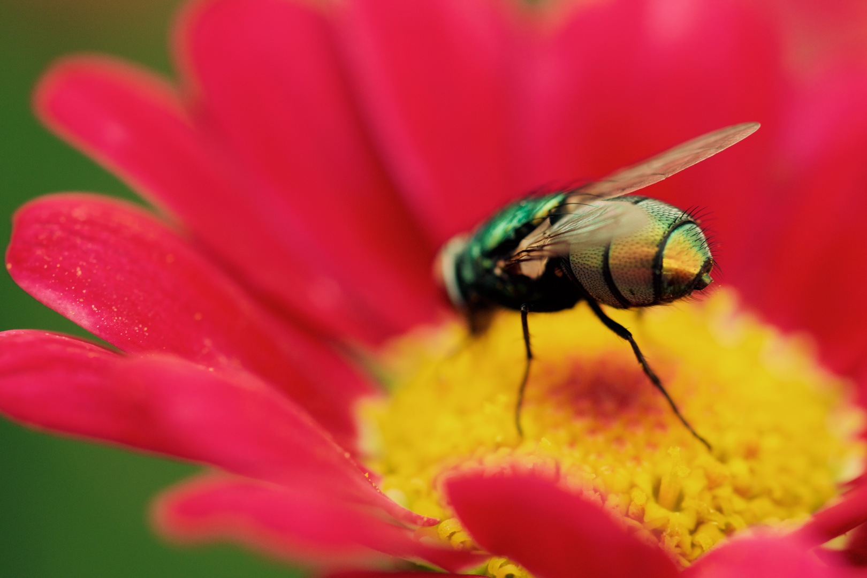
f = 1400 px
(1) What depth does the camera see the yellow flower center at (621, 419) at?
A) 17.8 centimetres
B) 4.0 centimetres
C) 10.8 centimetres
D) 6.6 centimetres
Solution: B) 4.0 centimetres
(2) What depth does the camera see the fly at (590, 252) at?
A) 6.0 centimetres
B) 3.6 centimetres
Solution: B) 3.6 centimetres
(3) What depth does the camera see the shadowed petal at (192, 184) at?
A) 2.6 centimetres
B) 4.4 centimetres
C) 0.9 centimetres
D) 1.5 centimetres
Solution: B) 4.4 centimetres
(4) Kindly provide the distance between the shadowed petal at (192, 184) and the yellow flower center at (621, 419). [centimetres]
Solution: 1.5 centimetres
